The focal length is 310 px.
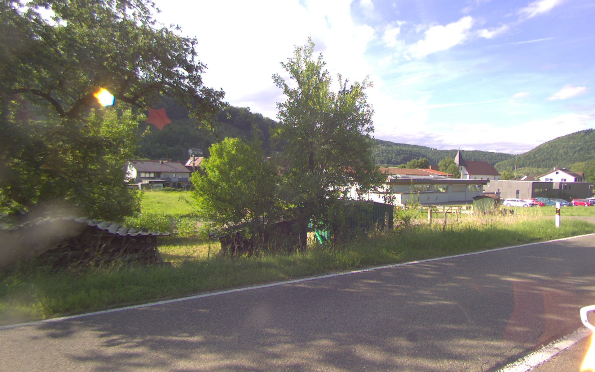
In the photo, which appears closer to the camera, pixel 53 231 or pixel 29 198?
pixel 53 231

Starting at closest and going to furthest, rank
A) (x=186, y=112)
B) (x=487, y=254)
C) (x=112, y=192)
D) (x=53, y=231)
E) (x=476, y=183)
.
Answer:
1. (x=53, y=231)
2. (x=487, y=254)
3. (x=112, y=192)
4. (x=186, y=112)
5. (x=476, y=183)

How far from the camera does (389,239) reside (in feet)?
25.3

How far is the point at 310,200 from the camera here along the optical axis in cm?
774

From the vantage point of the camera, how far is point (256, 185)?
8.25 metres

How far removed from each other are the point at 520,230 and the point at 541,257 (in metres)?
3.52

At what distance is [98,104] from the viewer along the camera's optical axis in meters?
10.6

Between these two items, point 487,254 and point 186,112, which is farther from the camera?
point 186,112

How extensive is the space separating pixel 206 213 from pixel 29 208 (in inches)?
187

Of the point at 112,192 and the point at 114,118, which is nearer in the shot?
the point at 112,192

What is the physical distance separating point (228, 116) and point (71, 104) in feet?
14.0

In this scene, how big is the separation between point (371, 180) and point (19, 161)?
7672 millimetres

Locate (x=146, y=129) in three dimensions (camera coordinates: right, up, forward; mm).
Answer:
(-5570, 2039, 11080)

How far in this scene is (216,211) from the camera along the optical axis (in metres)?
7.38

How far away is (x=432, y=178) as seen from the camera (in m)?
64.6

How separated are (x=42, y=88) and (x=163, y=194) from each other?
52.4 m

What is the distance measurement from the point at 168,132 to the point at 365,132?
5861mm

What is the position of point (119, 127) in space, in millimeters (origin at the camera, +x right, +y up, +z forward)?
(-6250, 2008, 10574)

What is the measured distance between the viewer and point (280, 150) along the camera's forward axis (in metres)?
7.89

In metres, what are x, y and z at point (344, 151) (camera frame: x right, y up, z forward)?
(1.23, 0.98, 8.44)

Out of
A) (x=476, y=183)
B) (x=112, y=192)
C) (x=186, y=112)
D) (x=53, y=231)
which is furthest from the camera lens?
(x=476, y=183)

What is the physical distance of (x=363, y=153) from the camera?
8.27 m

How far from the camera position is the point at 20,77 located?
5.26 m
